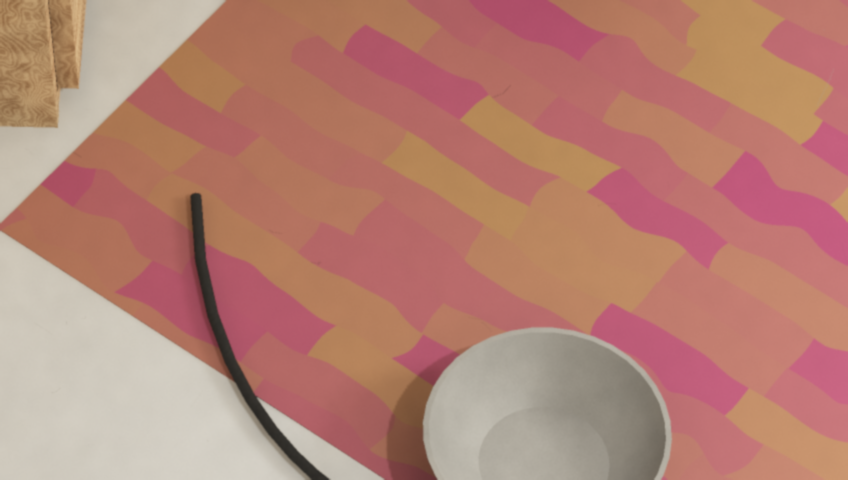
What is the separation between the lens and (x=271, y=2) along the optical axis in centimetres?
192.1

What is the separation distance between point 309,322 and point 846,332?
0.965ft

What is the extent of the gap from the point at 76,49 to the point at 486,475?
34.3cm

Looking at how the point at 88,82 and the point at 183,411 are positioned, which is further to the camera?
the point at 88,82

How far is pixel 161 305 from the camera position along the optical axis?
179.5 cm

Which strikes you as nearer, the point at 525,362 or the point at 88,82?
the point at 525,362

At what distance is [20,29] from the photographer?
1.79m

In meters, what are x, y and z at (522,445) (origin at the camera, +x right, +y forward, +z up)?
(0.052, 1.744, -0.109)

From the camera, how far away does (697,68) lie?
1901 mm

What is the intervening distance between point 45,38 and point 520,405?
330 millimetres

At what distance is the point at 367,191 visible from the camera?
6.048 ft

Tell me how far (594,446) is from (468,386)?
7.4cm

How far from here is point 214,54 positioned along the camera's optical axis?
6.224 ft

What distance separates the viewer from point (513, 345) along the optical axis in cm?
175.0

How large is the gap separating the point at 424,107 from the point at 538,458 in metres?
0.24

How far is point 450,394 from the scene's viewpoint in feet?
5.69

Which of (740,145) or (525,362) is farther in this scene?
(740,145)

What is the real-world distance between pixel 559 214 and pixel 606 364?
0.402ft

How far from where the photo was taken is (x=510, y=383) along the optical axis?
175.6 centimetres

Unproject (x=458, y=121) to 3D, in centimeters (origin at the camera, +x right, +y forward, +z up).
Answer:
(2.0, 187.4, 6.8)

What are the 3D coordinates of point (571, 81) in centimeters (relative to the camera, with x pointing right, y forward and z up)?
(8.5, 189.3, 9.1)
